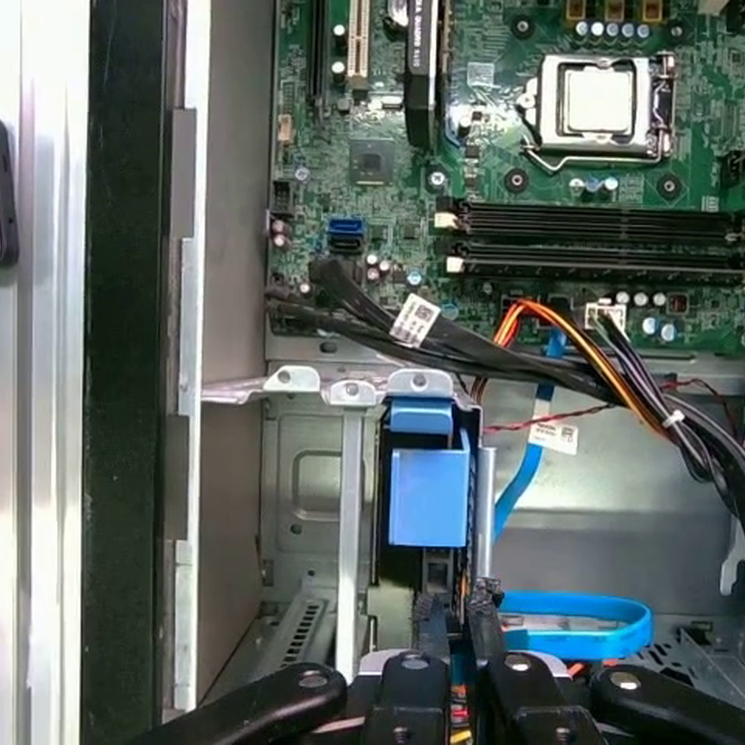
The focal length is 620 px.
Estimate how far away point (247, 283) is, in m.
0.266
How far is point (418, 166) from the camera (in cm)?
29.9
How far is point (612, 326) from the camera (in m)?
0.267
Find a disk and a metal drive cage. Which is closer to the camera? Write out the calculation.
Disk: at (429, 545), depth ≈ 16.6 cm
Metal drive cage: at (318, 512), depth ≈ 32.1 cm
Depths: 16.6 < 32.1
Closer to the camera: disk
